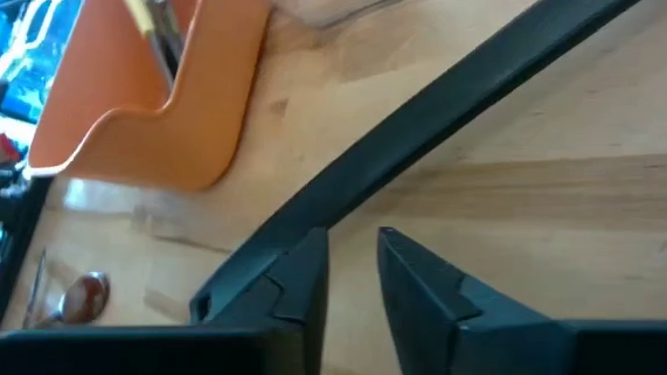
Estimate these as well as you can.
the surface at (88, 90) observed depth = 28 cm
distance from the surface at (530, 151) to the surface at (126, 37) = 31 cm
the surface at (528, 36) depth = 10 cm
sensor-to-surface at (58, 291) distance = 38 cm
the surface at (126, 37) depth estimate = 29 cm
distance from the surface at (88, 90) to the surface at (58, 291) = 23 cm
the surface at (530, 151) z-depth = 11 cm
